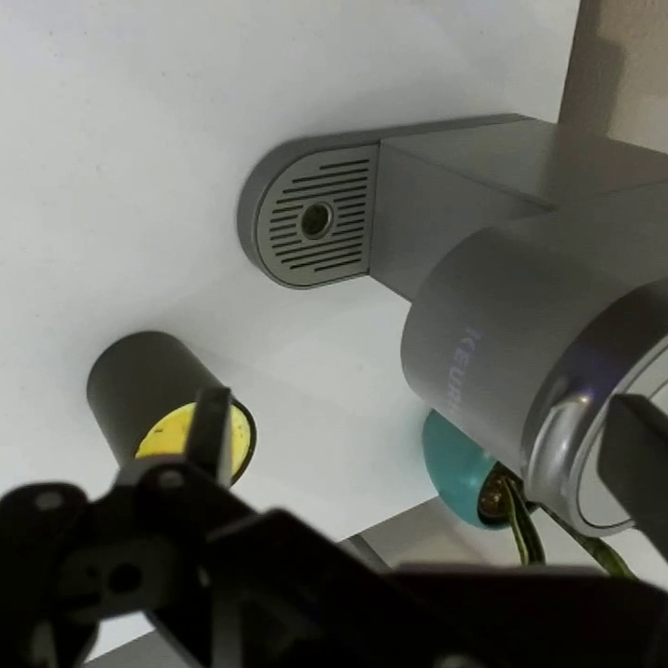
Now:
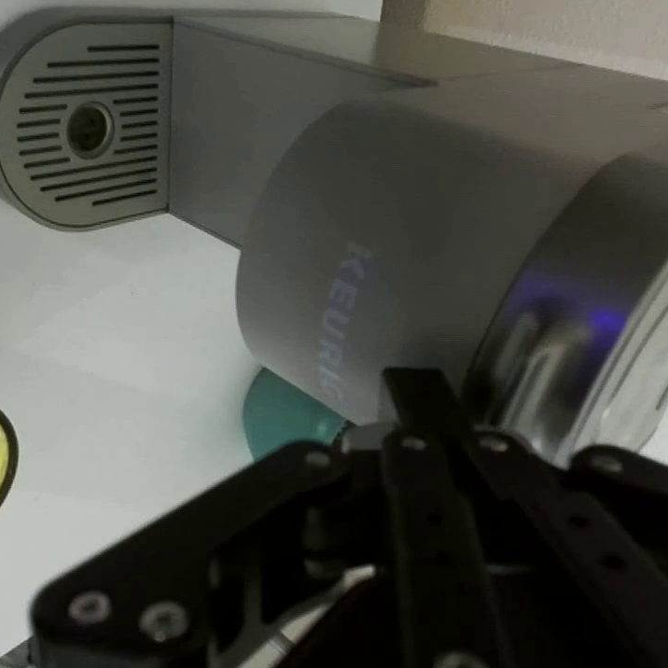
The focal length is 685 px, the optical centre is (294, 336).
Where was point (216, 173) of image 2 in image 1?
[404, 251]
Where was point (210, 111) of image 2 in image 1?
[402, 207]
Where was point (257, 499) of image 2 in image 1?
on the gripper
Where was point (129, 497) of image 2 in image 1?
[325, 490]
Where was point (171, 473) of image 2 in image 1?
[359, 476]
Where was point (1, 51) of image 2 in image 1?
[263, 172]
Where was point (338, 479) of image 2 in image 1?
on the gripper
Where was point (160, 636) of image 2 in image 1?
on the gripper
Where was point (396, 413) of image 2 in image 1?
on the gripper
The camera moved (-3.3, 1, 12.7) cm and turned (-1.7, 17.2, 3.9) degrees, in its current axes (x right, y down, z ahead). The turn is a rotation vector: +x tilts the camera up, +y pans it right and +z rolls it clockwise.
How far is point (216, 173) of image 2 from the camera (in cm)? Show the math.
In image 1: (404, 251)
Lens distortion: small
Without the rotation = (404, 251) rotated by (1.7, -17.2, -3.9) degrees = (190, 230)
Disparity in y = 230 - 173 = 57 px
Pixels from centre = 230 - 336 = -106 px
Depth = (focal length × move down - pixels from centre × move ahead) / disparity = (685 × 1 - (-106) × 12.7) / 57 = (685 - (-1346.2)) / 57 = 2031.2 / 57 = 35.6 cm
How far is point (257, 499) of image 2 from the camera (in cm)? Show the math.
In image 1: it moves with the camera, so can't triangulate
Depth by eye ≈ 10.8 cm
